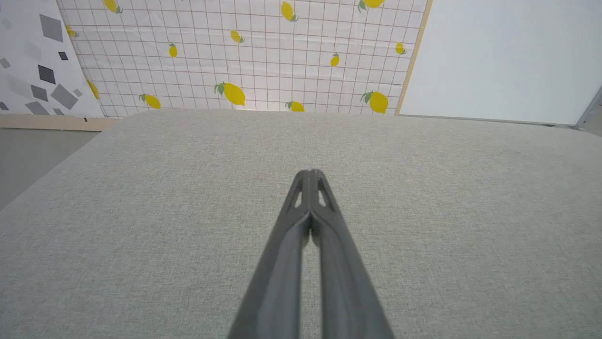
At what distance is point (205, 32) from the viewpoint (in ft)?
2.403

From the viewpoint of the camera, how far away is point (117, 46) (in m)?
0.749

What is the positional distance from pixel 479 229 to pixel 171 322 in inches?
10.62

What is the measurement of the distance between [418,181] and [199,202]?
243 millimetres

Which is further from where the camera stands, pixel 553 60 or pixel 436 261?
pixel 553 60

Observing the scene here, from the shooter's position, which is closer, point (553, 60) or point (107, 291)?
point (107, 291)

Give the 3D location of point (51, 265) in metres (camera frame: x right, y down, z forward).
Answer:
(-0.207, 0.080, 0.184)

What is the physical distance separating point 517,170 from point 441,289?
9.49 inches

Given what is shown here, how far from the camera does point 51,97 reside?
2.780ft

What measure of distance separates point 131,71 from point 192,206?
2.770 ft

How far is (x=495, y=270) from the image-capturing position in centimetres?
19.1

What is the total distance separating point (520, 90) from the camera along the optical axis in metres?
1.016

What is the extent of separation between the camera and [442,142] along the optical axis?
0.354m

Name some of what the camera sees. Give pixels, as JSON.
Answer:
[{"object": "white panel", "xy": [30, 60]}]

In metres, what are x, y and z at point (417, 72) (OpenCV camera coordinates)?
(0.489, -0.409, 0.966)

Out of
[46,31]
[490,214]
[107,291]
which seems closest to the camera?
[107,291]

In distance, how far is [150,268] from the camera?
186 mm

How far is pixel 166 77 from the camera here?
2.687 ft
